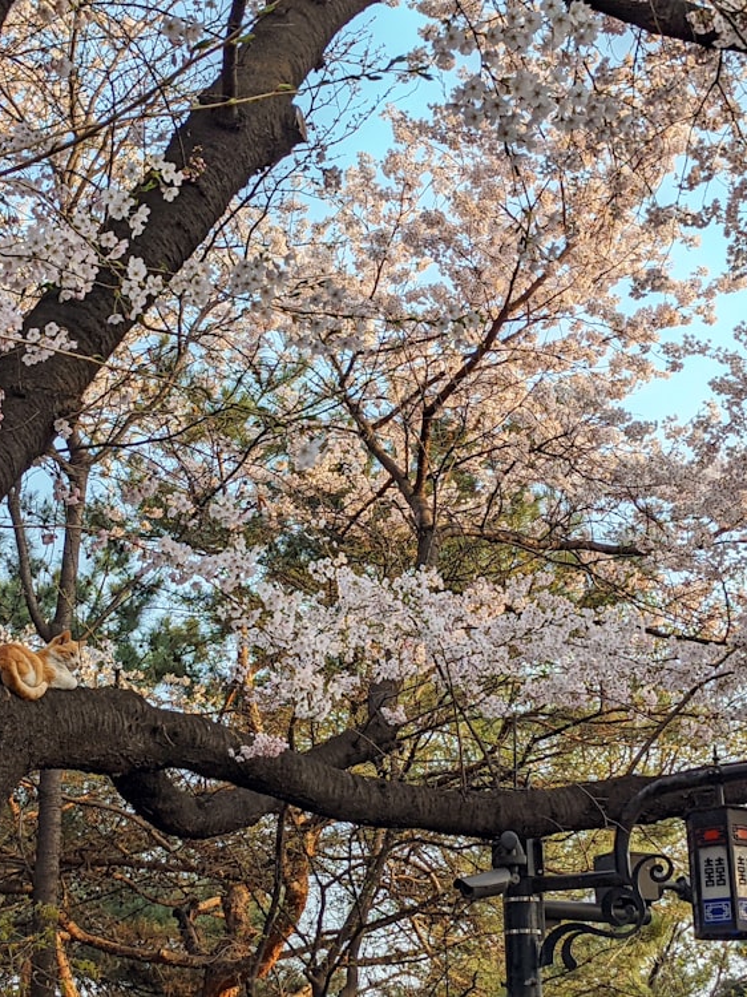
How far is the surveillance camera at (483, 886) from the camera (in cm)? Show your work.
Edge pixels: (458, 891), (519, 876)
True span: about 19.7 cm
Span in pixels = sqrt((519 - 458)^2 + (891 - 876)^2) = 63 px
Focal length: about 1130 px
Distance from the camera = focal length * true span / span in pixels = 1130 * 19.7 / 63 = 353.3 cm
